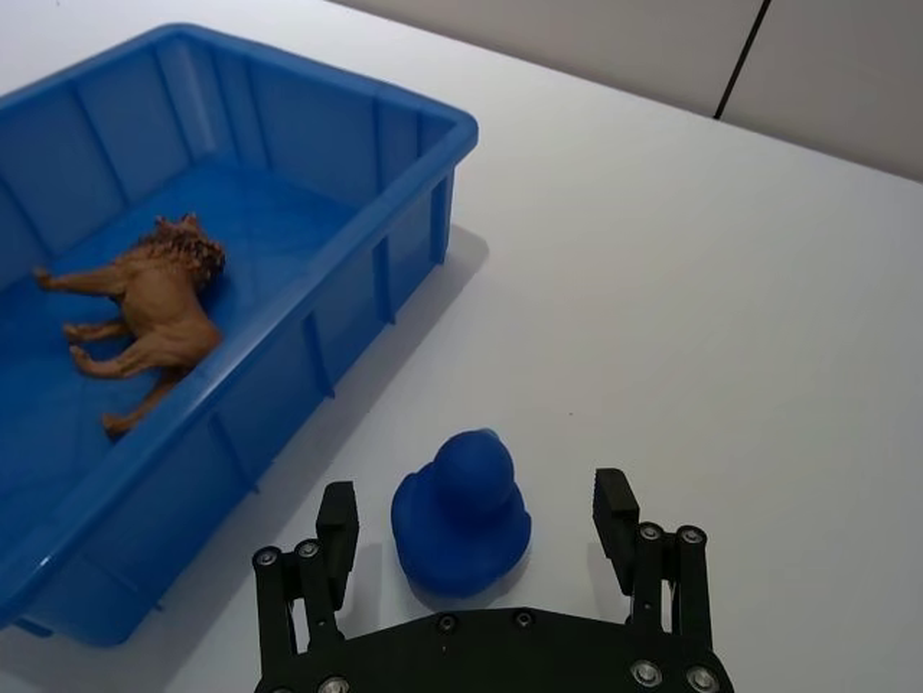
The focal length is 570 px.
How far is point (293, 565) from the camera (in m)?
0.14
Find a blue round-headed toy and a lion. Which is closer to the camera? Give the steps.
Blue round-headed toy: at (459, 519), depth ≈ 17.2 cm
Lion: at (155, 280), depth ≈ 22.7 cm
Comparison: 17.2 < 22.7
Answer: blue round-headed toy
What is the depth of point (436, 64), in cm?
42.9
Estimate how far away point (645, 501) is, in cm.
22.2
